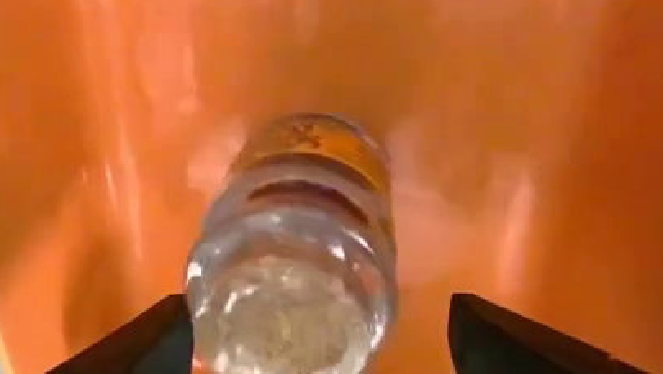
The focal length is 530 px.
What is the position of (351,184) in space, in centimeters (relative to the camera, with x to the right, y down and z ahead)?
(0.4, 0.0, 11.0)

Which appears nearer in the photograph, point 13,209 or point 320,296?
point 320,296

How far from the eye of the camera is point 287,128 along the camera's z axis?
0.130 meters

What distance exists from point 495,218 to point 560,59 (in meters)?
0.043

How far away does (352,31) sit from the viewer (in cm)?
12.9

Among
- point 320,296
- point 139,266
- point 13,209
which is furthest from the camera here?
point 139,266

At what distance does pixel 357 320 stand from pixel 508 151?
69 millimetres

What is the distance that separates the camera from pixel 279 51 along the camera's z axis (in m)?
0.132

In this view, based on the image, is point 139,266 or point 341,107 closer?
point 341,107

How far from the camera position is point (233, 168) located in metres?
0.129

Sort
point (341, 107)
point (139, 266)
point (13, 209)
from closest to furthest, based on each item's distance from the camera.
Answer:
point (13, 209), point (341, 107), point (139, 266)

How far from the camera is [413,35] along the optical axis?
129 mm

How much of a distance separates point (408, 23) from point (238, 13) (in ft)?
0.132

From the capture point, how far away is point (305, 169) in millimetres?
110

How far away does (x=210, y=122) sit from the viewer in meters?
0.139

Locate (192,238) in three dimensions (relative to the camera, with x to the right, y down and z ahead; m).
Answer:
(-0.041, 0.015, 0.153)

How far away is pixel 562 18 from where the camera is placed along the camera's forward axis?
126 millimetres

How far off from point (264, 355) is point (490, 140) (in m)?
0.080

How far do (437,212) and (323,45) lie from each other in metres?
0.054

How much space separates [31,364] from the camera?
12.1cm

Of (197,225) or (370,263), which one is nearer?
(370,263)

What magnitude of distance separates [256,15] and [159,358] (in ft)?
0.276

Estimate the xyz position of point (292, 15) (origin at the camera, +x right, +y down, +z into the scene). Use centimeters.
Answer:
(-1.0, -4.0, 12.8)
